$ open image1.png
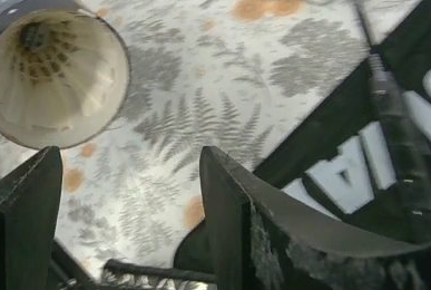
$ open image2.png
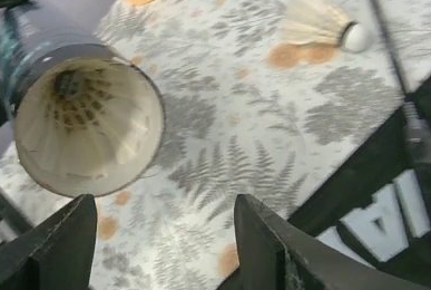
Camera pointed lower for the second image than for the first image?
no

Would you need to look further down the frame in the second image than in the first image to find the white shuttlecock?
yes

